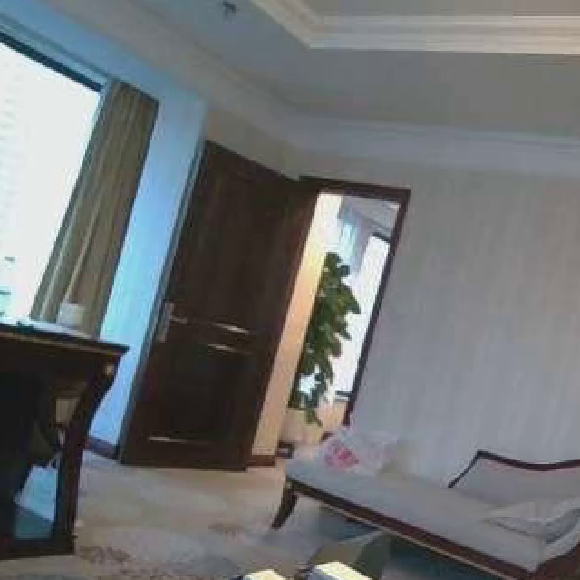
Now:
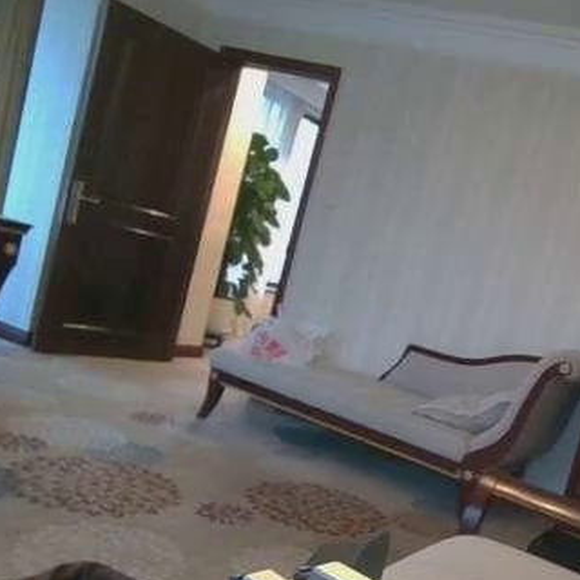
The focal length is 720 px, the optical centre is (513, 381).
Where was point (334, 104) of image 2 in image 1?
[404, 222]
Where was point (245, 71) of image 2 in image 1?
[321, 196]
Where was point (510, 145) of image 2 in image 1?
[574, 254]
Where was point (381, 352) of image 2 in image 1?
[450, 459]
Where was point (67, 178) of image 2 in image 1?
[160, 301]
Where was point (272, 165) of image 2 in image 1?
[344, 281]
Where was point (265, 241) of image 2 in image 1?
[336, 353]
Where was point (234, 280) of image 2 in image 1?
[306, 390]
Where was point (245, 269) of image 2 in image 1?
[317, 379]
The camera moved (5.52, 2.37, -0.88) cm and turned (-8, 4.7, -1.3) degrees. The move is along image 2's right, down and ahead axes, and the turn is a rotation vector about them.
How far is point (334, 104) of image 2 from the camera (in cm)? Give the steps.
In image 1: (404, 222)
Lens distortion: small
Corrected for the turn = (404, 222) rotated by (8, -4.7, 1.3) degrees = (342, 106)
Disparity in x = 342 − 334 = 8 px, too small to triangulate
Estimated depth ≈ 434.7 cm
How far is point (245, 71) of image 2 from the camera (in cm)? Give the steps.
In image 1: (321, 196)
Lens distortion: small
Corrected for the turn = (321, 196) rotated by (8, -4.7, 1.3) degrees = (251, 72)
Disparity in x = 251 − 245 = 6 px, too small to triangulate
Estimated depth ≈ 458.3 cm
